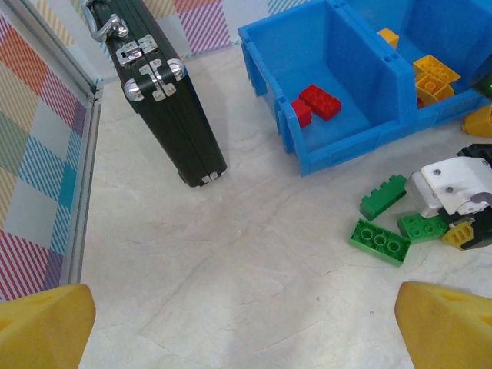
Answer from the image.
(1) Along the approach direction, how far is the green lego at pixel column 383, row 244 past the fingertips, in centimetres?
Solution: 22.0cm
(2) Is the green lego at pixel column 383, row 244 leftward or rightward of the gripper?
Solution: right
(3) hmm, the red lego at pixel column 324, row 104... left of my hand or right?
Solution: right
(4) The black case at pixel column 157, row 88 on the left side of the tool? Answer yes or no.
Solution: yes
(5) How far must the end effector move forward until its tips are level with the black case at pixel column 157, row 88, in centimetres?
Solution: 23.6cm
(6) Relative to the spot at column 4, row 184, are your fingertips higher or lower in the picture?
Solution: lower
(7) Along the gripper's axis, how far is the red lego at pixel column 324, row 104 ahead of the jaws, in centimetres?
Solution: 41.5cm
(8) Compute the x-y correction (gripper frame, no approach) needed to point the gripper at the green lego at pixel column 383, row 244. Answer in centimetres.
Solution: right by 16.7cm and down by 14.5cm
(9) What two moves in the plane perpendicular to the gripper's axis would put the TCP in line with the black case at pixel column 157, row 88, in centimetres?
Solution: left by 8.1cm and up by 2.9cm
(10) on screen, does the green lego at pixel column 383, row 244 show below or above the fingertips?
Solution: above
